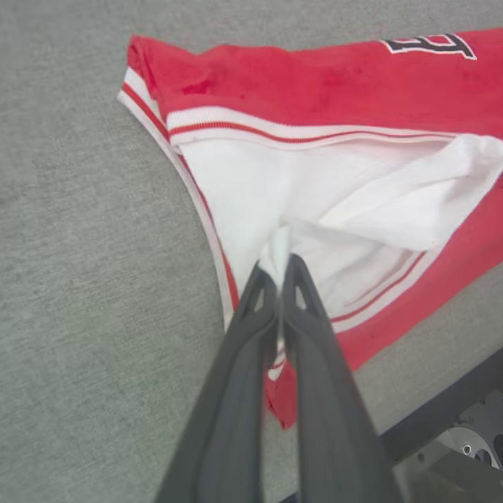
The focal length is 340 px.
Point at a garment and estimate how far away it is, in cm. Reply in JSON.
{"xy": [500, 83], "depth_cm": 23.2}
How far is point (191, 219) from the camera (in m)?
0.168
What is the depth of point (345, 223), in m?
0.161
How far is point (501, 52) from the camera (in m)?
0.236
